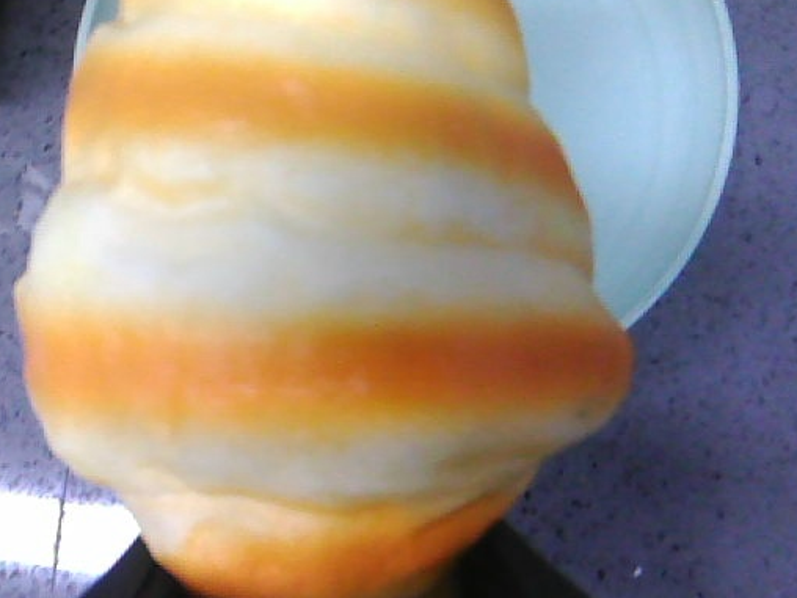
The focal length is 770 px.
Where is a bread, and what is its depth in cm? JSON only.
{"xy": [317, 325], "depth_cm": 7.7}
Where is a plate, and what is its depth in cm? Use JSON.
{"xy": [634, 72], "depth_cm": 25.0}
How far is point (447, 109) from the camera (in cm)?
8.1
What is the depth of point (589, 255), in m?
0.09
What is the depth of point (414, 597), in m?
0.09
